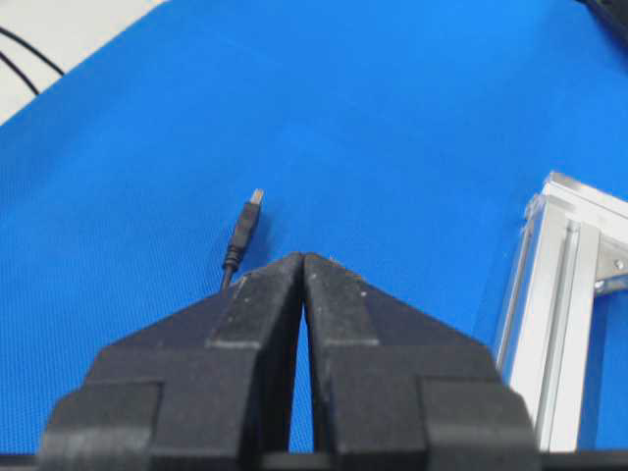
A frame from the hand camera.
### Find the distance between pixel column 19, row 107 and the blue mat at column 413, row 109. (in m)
0.211 metres

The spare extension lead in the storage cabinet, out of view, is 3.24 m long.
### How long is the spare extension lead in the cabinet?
The spare extension lead is 3.24 m long.

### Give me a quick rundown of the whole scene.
A dark two-fingered gripper reaches in from the bottom of the frame over a bright blue surface. A thin black cable with a metal-tipped plug lies just beyond the fingers, and a silver metal frame or rail piece sits on the right. Part of a pale surface with a dark cable across it shows in the top left corner.

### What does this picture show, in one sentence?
It shows a dark gripper above a blue surface, with a black cable plug near its fingers and a silver metal piece to the right.

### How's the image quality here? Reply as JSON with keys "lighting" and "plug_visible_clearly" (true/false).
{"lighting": "bright", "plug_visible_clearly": true}

